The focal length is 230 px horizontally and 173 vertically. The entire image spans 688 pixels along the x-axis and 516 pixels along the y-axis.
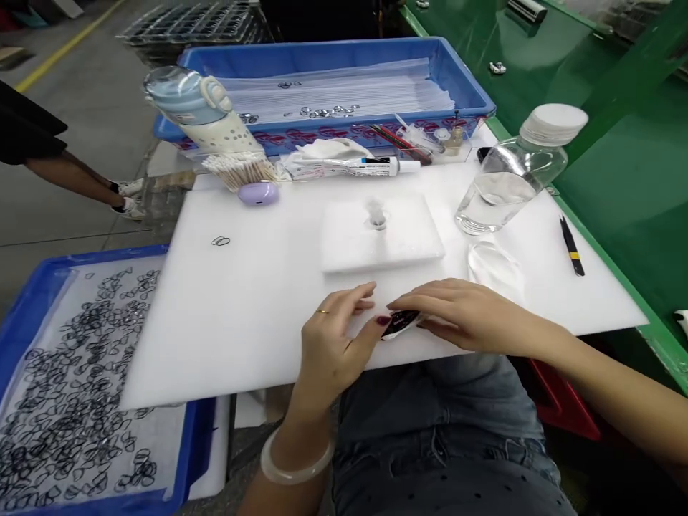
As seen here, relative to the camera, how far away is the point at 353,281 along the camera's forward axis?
298 millimetres

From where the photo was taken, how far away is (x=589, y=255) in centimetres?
24.9

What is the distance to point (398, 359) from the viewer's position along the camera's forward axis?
245 millimetres

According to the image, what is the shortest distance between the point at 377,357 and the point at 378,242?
171 millimetres

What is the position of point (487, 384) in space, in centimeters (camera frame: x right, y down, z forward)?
(21.7, 25.6, 30.9)

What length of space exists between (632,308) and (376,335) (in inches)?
12.52

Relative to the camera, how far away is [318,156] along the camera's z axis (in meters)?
0.390

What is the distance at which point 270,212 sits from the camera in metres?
0.378

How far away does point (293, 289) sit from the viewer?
31.1cm

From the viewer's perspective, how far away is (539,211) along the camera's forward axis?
0.294 meters

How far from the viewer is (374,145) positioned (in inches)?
16.56

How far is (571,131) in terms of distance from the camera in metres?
0.139

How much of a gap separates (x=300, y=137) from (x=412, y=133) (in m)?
0.188

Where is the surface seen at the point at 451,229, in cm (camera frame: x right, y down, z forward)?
(15.6, -5.5, 30.5)

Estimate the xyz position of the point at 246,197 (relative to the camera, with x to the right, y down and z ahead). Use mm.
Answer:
(-141, -122, 379)

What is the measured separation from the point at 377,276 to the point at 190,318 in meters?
0.230

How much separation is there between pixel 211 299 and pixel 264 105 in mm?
546

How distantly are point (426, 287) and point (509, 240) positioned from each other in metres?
0.175
